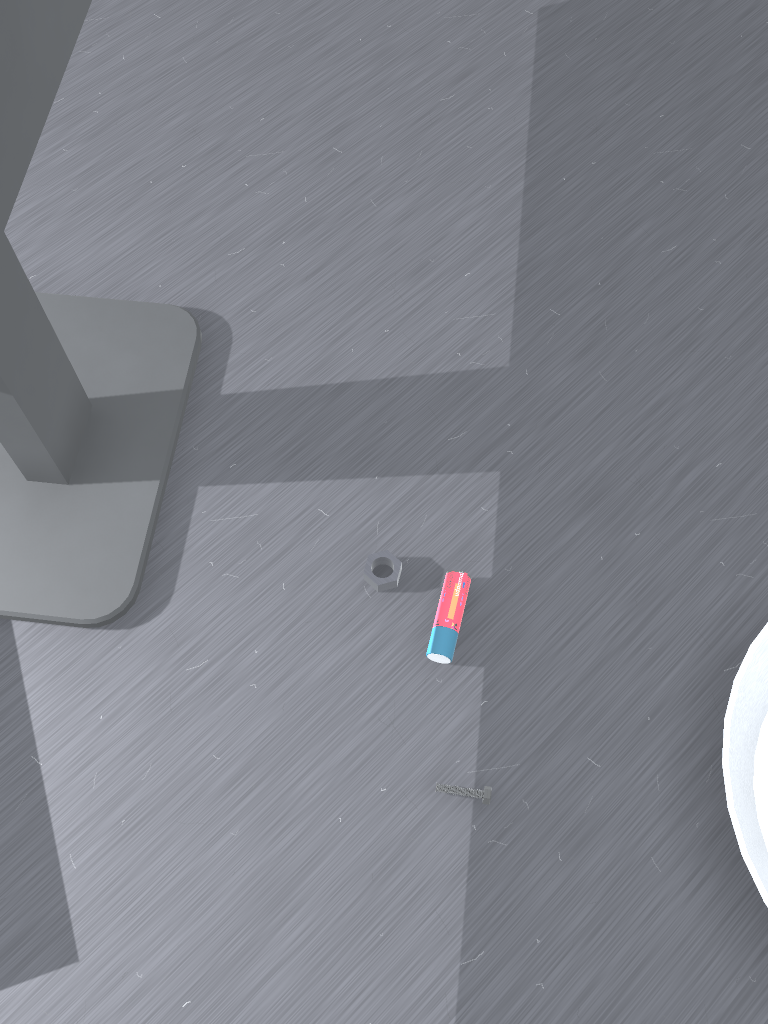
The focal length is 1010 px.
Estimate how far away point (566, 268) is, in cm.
66.5
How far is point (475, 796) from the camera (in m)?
0.508
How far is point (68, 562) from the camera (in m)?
0.564
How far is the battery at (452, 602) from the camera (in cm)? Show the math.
Real size ≈ 5.2 cm
Edges: (438, 661), (460, 571)
Apparent size = √((460 - 438)² + (661 - 571)²) = 93 px
Depth = focal length × real size / apparent size = 1010 × 5.2 / 93 = 56.5 cm
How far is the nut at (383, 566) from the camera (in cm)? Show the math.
Real size ≈ 2.3 cm
Edges: (377, 591), (387, 551)
Apparent size = √((387 - 377)² + (591 - 551)²) = 41 px
Depth = focal length × real size / apparent size = 1010 × 2.3 / 41 = 56.7 cm
